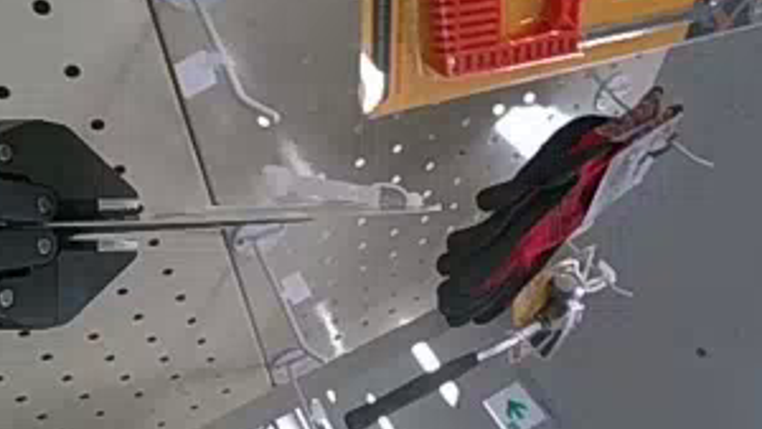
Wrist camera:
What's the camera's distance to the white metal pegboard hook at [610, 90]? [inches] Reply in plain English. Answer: Close to 18.1in.
